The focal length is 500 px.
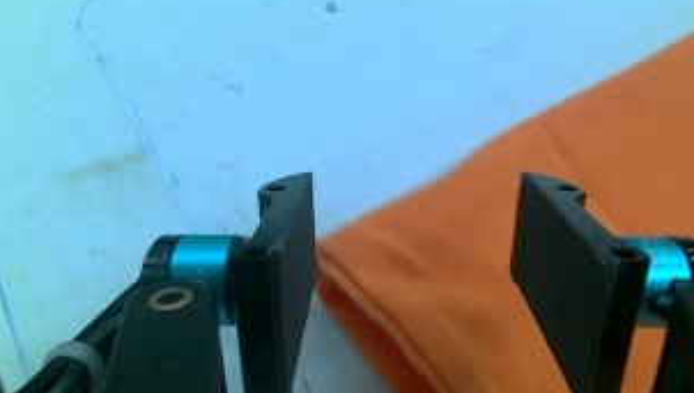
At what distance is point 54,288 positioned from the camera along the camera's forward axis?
14.7cm

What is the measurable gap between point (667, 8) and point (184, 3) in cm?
21.6

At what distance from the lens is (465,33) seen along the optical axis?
209mm

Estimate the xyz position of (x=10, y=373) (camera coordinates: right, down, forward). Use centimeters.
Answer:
(-8.9, 4.7, 13.4)

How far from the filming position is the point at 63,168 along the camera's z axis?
0.550 ft

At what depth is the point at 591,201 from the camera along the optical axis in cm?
16.6

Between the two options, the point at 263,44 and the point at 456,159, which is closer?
the point at 456,159

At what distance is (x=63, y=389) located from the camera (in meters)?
0.065

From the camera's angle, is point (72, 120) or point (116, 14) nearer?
point (72, 120)

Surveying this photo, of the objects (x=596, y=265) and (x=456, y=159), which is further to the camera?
(x=456, y=159)

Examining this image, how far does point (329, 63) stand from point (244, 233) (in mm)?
79

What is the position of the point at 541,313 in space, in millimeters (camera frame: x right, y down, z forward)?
(38, 23, 94)

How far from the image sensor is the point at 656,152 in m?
0.177

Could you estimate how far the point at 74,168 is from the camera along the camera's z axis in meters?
0.168

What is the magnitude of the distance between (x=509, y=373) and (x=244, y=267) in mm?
80

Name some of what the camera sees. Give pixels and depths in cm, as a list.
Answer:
- orange cloth (692,106): 18.8 cm

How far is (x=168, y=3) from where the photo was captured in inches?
8.30

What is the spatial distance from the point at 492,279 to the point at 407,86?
0.084 meters
